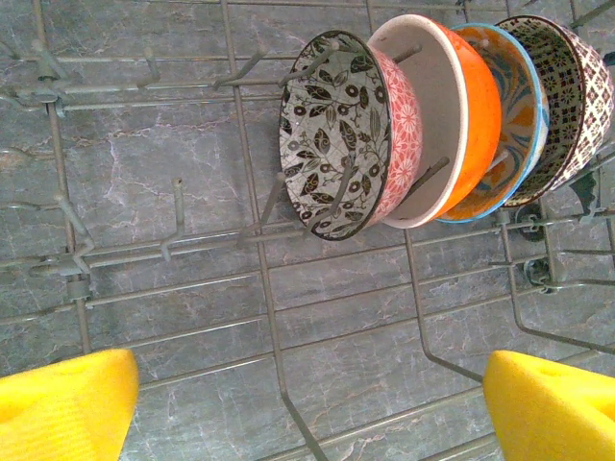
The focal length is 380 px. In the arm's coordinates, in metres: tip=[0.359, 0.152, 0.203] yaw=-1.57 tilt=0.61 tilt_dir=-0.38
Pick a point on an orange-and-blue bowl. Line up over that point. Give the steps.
Orange-and-blue bowl: at (519, 107)
Going straight down, the gripper lands at: (247, 301)
Error right in the picture ≈ 0.139 m
Error up in the picture ≈ 0.115 m
Picture right, in the arm's axes = (cos(yaw), sin(yaw)) = (cos(-1.57), sin(-1.57)) = (0.001, -1.000)
Picture up, in the arm's axes = (-sin(yaw), cos(yaw)) = (1.000, 0.001)
Move = error right × picture right + error up × picture up = 0.139 × (0.001, -1.000) + 0.115 × (1.000, 0.001) = (0.115, -0.139) m
New position = tip + move = (0.359, 0.152) + (0.115, -0.139) = (0.474, 0.013) m
Length of the move = √(0.115² + (-0.139)²) = 0.180 m
Lined up before moving (within 0.02 m)? 0.180 ≥ 0.02, so no
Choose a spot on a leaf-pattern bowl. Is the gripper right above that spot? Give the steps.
Leaf-pattern bowl: at (336, 133)
Going straight down, the gripper lands at: (247, 301)
Error right in the picture ≈ 0.058 m
Error up in the picture ≈ 0.120 m
Picture right, in the arm's axes = (cos(yaw), sin(yaw)) = (cos(-1.57), sin(-1.57)) = (0.001, -1.000)
Picture up, in the arm's axes = (-sin(yaw), cos(yaw)) = (1.000, 0.001)
Move = error right × picture right + error up × picture up = 0.058 × (0.001, -1.000) + 0.120 × (1.000, 0.001) = (0.120, -0.058) m
New position = tip + move = (0.359, 0.152) + (0.120, -0.058) = (0.479, 0.094) m
Length of the move = √(0.120² + (-0.058)²) = 0.133 m
Lined up (within 0.02 m)? 0.133 ≥ 0.02, so no
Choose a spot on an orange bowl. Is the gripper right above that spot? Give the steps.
Orange bowl: at (475, 116)
Going straight down, the gripper lands at: (247, 301)
Error right in the picture ≈ 0.088 m
Error up in the picture ≈ 0.093 m
Picture right, in the arm's axes = (cos(yaw), sin(yaw)) = (cos(-1.57), sin(-1.57)) = (0.001, -1.000)
Picture up, in the arm's axes = (-sin(yaw), cos(yaw)) = (1.000, 0.001)
Move = error right × picture right + error up × picture up = 0.088 × (0.001, -1.000) + 0.093 × (1.000, 0.001) = (0.093, -0.088) m
New position = tip + move = (0.359, 0.152) + (0.093, -0.088) = (0.452, 0.064) m
Length of the move = √(0.093² + (-0.088)²) = 0.128 m
Lined up (within 0.02 m)? 0.128 ≥ 0.02, so no
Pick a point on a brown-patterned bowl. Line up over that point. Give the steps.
Brown-patterned bowl: at (566, 96)
Going straight down, the gripper lands at: (247, 301)
Error right in the picture ≈ 0.154 m
Error up in the picture ≈ 0.116 m
Picture right, in the arm's axes = (cos(yaw), sin(yaw)) = (cos(-1.57), sin(-1.57)) = (0.001, -1.000)
Picture up, in the arm's axes = (-sin(yaw), cos(yaw)) = (1.000, 0.001)
Move = error right × picture right + error up × picture up = 0.154 × (0.001, -1.000) + 0.116 × (1.000, 0.001) = (0.116, -0.154) m
New position = tip + move = (0.359, 0.152) + (0.116, -0.154) = (0.475, -0.002) m
Length of the move = √(0.116² + (-0.154)²) = 0.193 m
Lined up before moving (within 0.02 m)? 0.193 ≥ 0.02, so no
